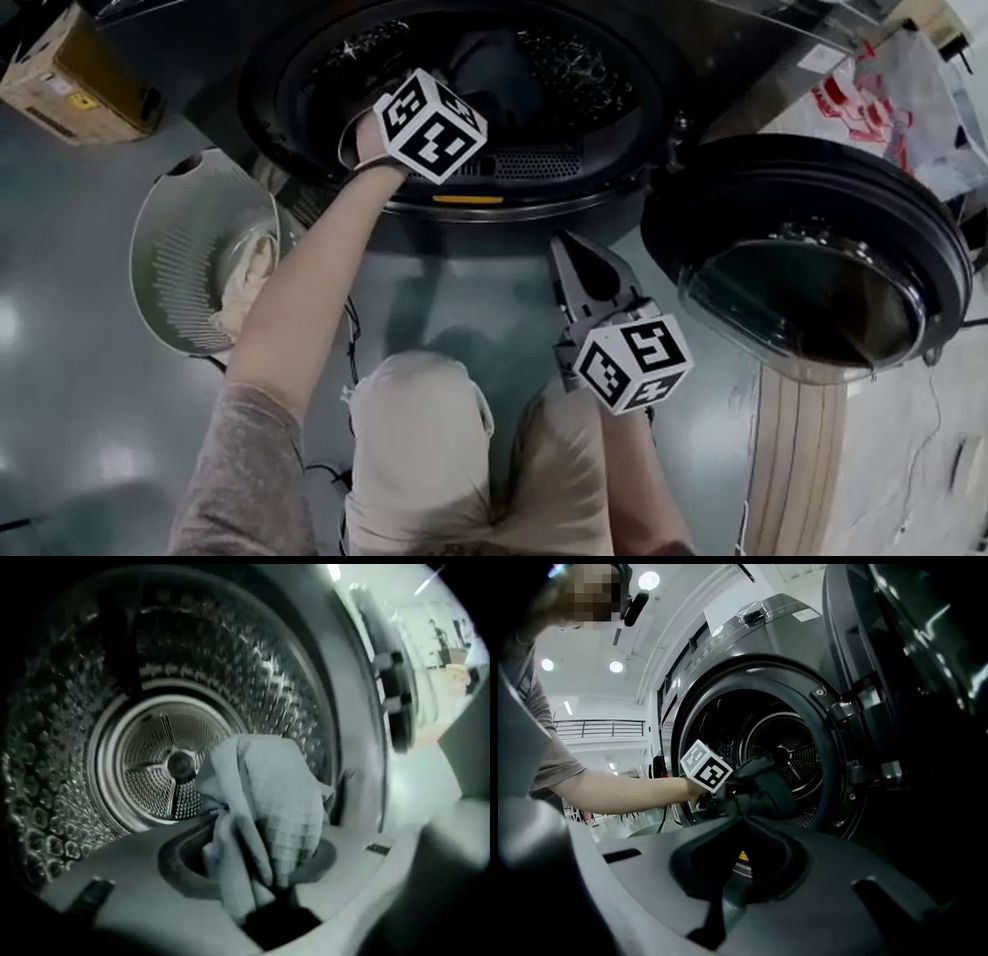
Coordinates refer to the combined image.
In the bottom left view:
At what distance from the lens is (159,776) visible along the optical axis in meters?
0.333

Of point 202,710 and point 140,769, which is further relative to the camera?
point 202,710

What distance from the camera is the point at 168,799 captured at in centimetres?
34.0

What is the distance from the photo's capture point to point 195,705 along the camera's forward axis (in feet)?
1.247

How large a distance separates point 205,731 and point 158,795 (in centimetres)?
28.1

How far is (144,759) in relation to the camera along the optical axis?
0.994ft

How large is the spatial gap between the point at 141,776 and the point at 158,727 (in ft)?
0.565

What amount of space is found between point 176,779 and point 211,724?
0.241 m

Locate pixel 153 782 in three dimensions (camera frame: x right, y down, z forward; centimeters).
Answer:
(-31.5, 7.9, 31.7)

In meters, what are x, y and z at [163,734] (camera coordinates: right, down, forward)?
(-0.289, -0.084, 0.338)

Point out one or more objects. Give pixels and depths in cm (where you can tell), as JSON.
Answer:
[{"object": "drum", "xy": [165, 763], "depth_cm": 34.6}, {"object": "checked cloth", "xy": [267, 794]}]

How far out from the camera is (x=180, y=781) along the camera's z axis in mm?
372

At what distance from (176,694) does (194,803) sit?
400 millimetres

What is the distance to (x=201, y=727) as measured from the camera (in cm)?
40.9

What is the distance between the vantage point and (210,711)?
0.414 metres

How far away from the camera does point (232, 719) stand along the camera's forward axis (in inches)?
17.28
